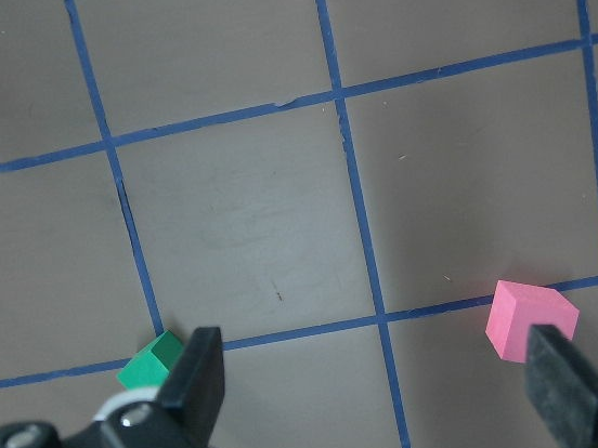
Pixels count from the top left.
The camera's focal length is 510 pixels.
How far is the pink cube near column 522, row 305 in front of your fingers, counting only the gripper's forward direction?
28.9 centimeters

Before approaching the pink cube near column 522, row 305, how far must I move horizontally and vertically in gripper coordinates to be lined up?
Right: 15.0 centimeters, then down: 10.8 centimeters

